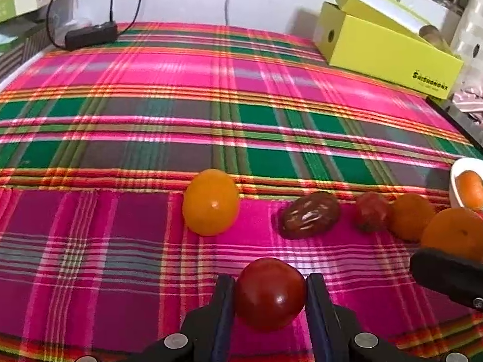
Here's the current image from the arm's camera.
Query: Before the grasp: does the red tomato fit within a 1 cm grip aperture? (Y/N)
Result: N
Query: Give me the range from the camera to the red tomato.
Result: approx. 10.7 cm
